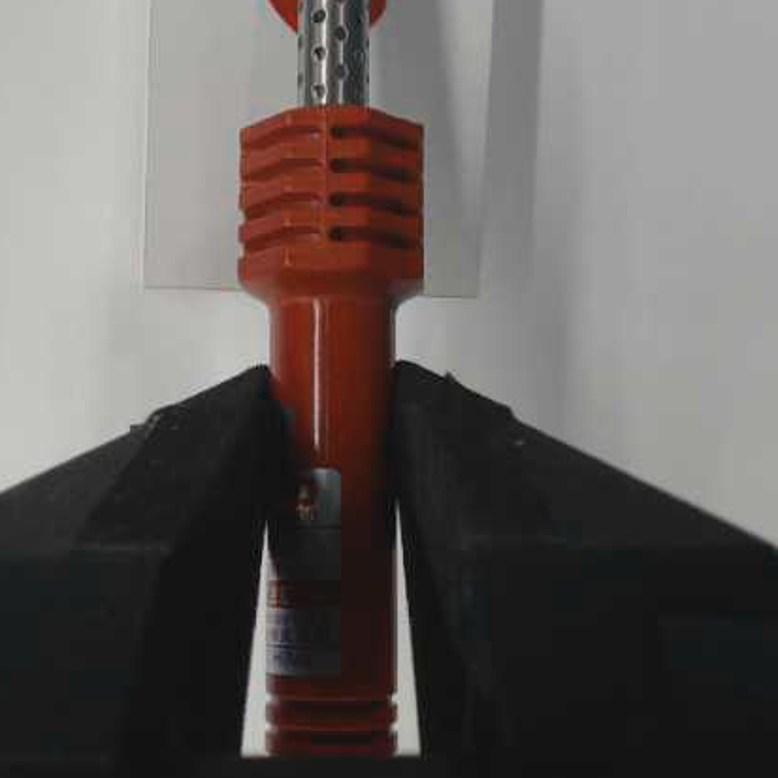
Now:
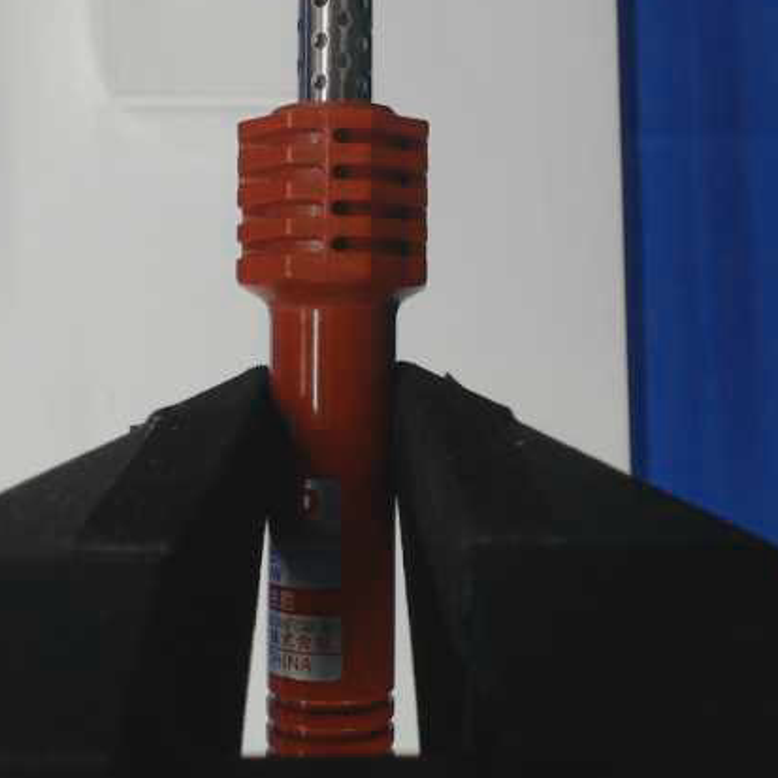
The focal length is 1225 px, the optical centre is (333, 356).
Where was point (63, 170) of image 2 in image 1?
[52, 367]
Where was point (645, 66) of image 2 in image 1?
out of view
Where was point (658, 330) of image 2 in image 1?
out of view
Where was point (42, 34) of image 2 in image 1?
[30, 159]
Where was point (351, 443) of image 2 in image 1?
moved
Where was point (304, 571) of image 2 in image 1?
moved
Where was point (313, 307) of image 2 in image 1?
moved
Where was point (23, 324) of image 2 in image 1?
out of view
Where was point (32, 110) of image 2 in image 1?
[10, 274]
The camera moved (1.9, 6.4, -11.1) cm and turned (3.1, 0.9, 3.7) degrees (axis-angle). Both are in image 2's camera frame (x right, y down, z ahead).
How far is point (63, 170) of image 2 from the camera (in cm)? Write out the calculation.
Match in image 1: (52, 367)
Lens distortion: small
Without the rotation = (52, 367) rotated by (-3.1, -0.9, -3.7) degrees = (34, 452)
Shift in y = 452 - 170 = 282 px
Pixels from centre = 452 - 356 = 96 px
Depth = (focal length × move down - pixels from centre × move ahead) / shift = (1225 × 6.4 - 96 × (-11.1)) / 282 = (7840 - (-1065.6)) / 282 = 8905.6 / 282 = 31.6 cm
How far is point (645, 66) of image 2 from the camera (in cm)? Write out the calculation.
Match in image 1: out of view, so can't triangulate
Depth ≈ 34.8 cm
